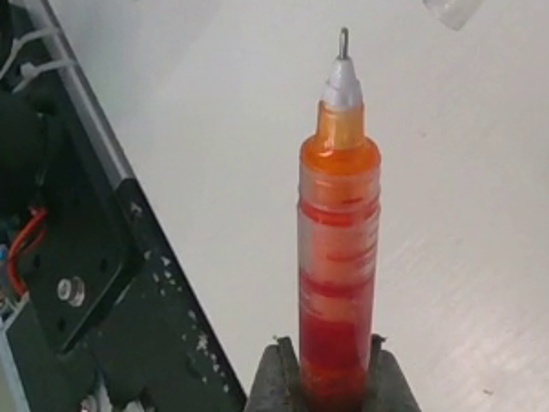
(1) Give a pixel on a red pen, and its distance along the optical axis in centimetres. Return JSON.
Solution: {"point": [340, 247], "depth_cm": 9.4}
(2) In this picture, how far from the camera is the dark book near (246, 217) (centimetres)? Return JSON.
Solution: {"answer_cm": null}
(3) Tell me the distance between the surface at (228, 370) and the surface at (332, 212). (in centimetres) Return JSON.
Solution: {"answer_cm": 22.1}
